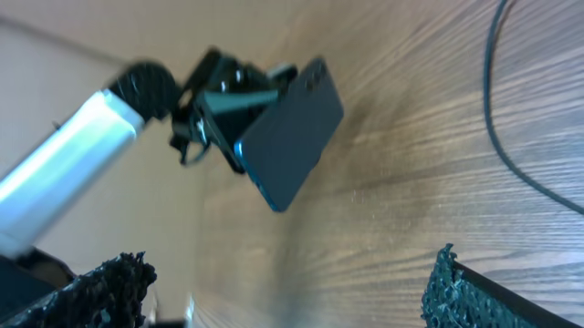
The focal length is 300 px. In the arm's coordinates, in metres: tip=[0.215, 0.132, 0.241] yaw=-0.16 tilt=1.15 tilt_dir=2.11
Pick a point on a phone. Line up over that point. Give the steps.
Phone: at (280, 144)
Going straight down, the gripper lands at: (554, 270)
Error right in the image ≈ -0.111 m
Error up in the image ≈ 0.100 m
Image right, in the arm's axes = (cos(yaw), sin(yaw)) = (cos(-0.16), sin(-0.16)) = (0.987, -0.159)
Image up, in the arm's axes = (-sin(yaw), cos(yaw)) = (0.159, 0.987)
Move = error right · image right + error up · image up = -0.111 · (0.987, -0.159) + 0.100 · (0.159, 0.987) = (-0.094, 0.116) m
Goal = tip + move = (0.215, 0.132) + (-0.094, 0.116) = (0.121, 0.248) m
Length of the move = √((-0.094)² + 0.116²) = 0.149 m
Lined up to begin with (within 0.02 m)? 0.149 ≥ 0.02, so no
